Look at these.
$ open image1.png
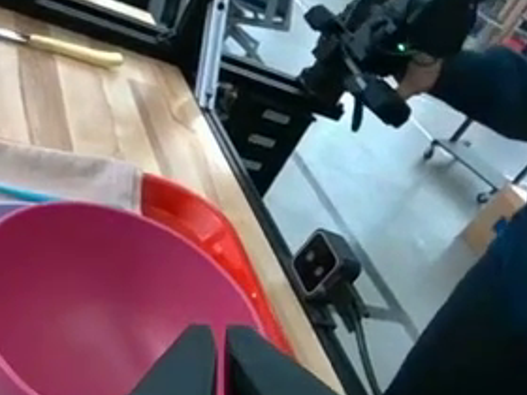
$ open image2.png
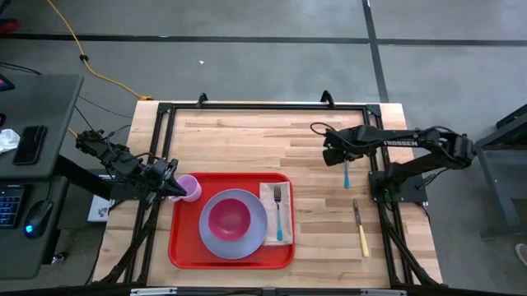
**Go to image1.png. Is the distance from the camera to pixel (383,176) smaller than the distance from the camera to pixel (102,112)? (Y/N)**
N

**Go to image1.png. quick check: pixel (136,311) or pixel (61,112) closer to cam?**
pixel (136,311)

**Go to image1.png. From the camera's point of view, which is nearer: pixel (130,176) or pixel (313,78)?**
pixel (130,176)

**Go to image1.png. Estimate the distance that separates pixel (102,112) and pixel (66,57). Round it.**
~0.11 m

